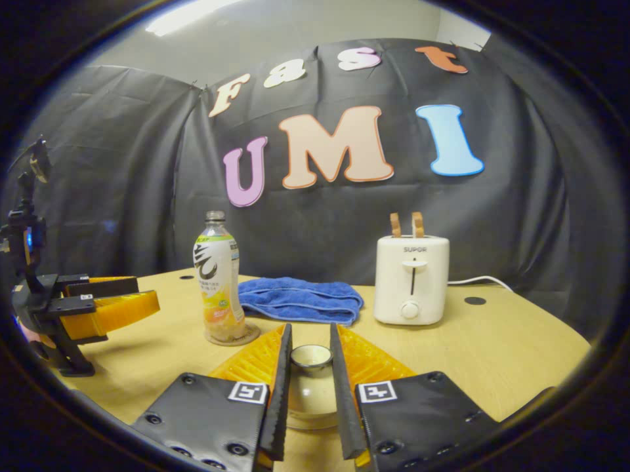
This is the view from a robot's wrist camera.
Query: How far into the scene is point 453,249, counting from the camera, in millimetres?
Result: 529
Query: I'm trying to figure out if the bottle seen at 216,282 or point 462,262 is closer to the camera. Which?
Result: bottle seen at 216,282
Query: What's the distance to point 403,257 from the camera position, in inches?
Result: 12.8
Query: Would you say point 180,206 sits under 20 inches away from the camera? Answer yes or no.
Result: no
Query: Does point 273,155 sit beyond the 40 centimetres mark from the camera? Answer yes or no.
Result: yes
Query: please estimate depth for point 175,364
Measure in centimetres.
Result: 18.9
